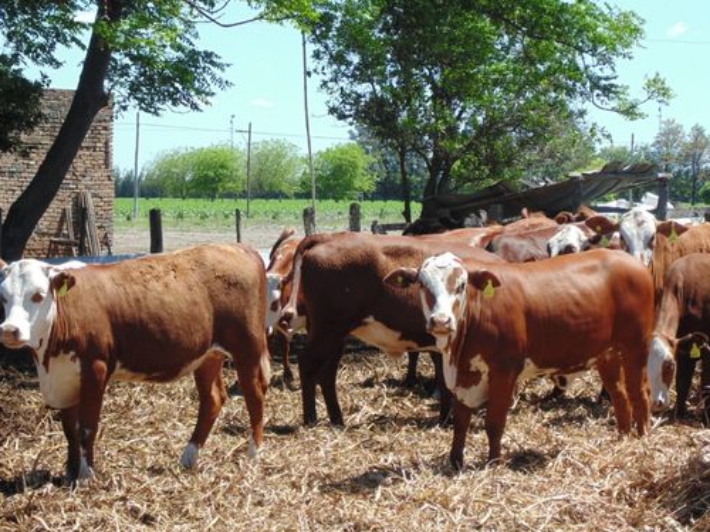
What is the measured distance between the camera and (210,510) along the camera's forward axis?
5.90 meters

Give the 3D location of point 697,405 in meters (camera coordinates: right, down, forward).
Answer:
(2.91, 1.18, 8.55)

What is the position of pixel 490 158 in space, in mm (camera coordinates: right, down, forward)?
(2426, -1930, 18036)

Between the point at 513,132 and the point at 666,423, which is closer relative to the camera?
the point at 666,423

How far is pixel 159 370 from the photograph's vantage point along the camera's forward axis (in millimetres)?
6675

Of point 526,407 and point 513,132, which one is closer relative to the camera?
point 526,407

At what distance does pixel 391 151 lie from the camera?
745 inches

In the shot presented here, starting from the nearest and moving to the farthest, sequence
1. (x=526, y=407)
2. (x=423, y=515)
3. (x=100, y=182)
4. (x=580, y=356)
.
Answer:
(x=423, y=515), (x=580, y=356), (x=526, y=407), (x=100, y=182)

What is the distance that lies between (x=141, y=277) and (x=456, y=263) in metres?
2.11

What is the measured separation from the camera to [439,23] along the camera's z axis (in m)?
16.2

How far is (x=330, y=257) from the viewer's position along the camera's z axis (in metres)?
8.42

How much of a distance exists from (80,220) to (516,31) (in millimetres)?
10078

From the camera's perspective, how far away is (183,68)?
499 inches

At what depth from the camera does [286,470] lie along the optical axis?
6.79m

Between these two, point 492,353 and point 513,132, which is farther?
point 513,132

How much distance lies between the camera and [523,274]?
22.9 ft

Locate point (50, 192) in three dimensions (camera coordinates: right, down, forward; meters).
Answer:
(-4.07, -0.99, 13.55)

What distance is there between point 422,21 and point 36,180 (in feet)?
22.1

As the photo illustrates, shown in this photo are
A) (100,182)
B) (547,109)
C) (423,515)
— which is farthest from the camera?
(100,182)

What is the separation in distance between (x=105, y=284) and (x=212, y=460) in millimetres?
1432

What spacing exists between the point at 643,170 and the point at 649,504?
12.2 metres

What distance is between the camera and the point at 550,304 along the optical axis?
22.5 feet

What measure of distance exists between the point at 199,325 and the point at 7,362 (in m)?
4.52
